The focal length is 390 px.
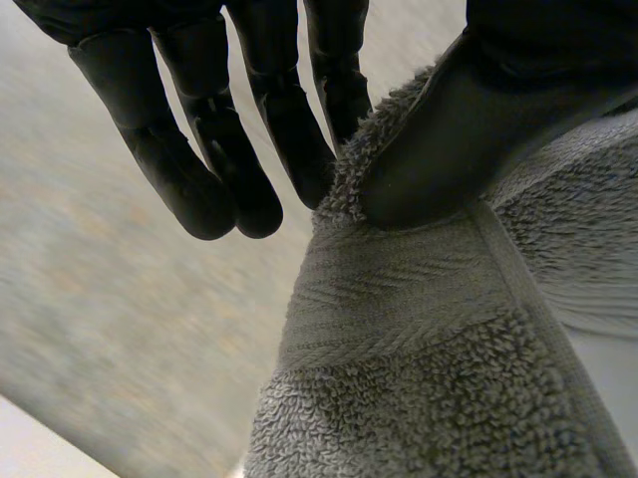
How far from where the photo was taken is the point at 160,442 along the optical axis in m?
0.62

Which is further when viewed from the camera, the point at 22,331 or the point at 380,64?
the point at 380,64

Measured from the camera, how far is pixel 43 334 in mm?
585

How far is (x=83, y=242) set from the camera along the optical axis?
602 mm

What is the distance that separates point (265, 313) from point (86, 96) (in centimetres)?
45.0

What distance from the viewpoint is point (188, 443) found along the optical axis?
63.7 cm

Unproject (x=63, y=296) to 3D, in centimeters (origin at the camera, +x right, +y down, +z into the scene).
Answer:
(-39.2, 8.3, 59.3)

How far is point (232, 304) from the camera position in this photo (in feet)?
2.17

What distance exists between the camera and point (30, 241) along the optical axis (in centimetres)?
58.3

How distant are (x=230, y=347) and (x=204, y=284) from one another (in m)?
0.12

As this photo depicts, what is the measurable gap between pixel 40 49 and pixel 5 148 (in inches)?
6.35

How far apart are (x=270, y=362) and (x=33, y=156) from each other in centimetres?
49.3

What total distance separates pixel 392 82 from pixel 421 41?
112 millimetres

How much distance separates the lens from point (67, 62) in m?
0.60

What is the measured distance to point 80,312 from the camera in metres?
0.60

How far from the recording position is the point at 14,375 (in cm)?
57.3

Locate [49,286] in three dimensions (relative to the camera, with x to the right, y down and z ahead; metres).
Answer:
(-0.410, 0.067, 0.588)

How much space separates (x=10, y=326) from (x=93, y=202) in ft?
0.71

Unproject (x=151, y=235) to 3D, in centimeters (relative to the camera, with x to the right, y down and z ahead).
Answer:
(-27.2, -1.1, 62.9)
